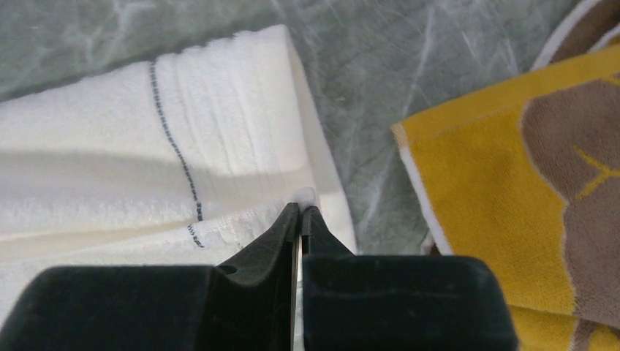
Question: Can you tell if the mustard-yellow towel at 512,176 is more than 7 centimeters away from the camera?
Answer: Yes.

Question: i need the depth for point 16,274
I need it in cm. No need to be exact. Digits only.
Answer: 19

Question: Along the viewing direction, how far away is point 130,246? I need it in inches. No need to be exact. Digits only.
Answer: 7

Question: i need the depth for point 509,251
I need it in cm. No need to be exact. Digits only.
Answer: 16

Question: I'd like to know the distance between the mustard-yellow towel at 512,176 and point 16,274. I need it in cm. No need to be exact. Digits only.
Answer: 30

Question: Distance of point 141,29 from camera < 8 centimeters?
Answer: No.

